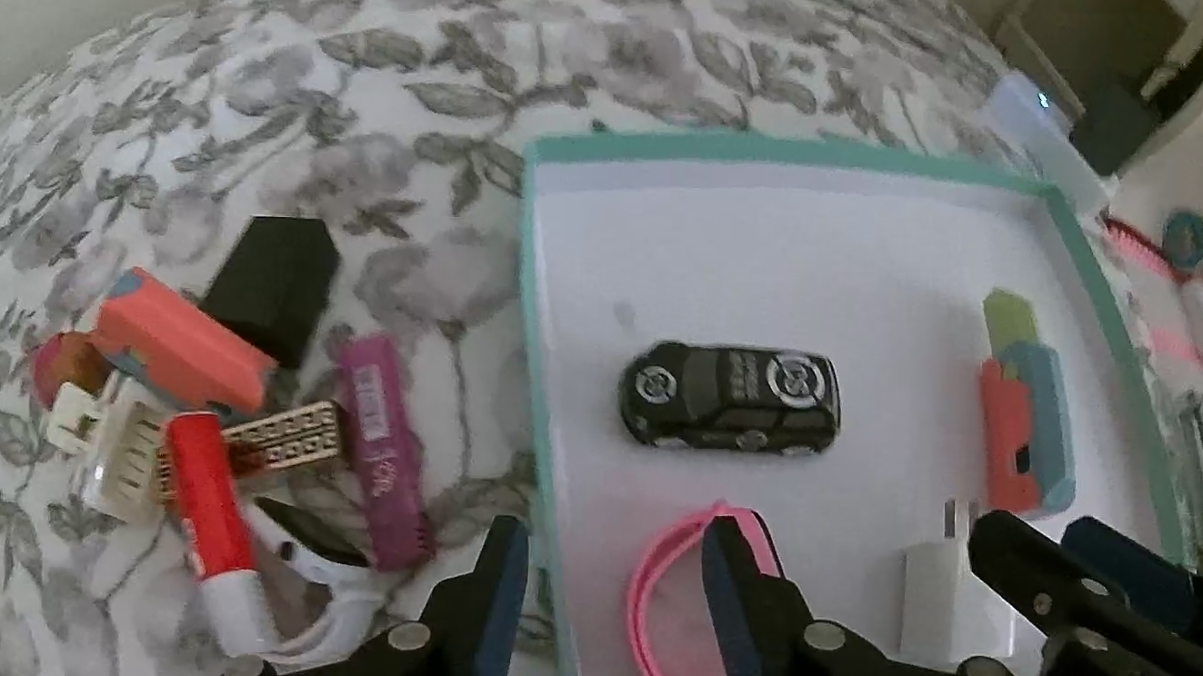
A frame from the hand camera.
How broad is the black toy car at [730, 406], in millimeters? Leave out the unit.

34

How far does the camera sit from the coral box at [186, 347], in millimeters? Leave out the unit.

142

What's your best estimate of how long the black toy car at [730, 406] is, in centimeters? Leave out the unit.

7.1

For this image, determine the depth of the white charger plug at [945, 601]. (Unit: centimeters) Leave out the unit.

14.6

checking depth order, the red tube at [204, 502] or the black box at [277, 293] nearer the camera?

red tube

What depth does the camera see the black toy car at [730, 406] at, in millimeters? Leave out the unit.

164

